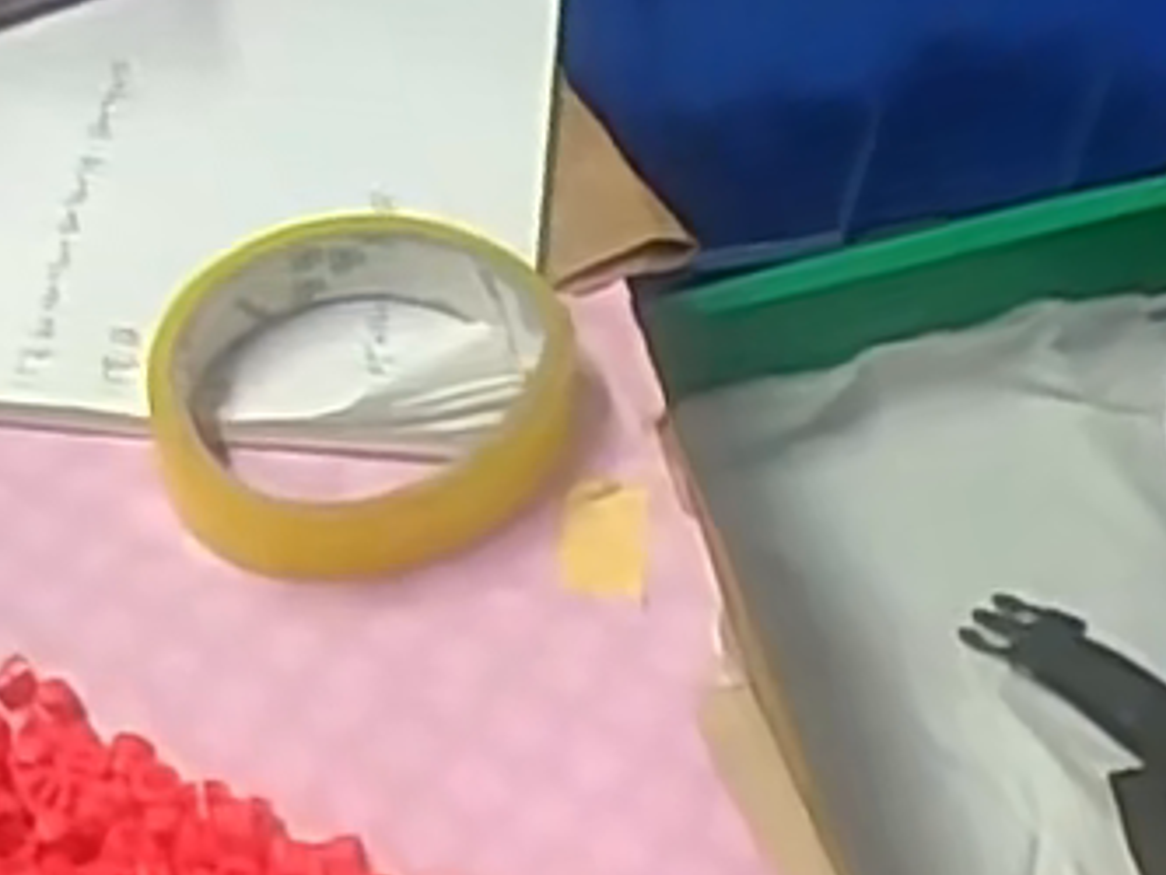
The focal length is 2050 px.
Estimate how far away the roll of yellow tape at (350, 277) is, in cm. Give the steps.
Edge pixels: (147, 397), (587, 397)
Real span ≈ 9.6 cm
Span in the image = 587 - 147 = 440 px
Depth = focal length · real span / span in the image = 2050 · 9.6 / 440 = 44.7 cm
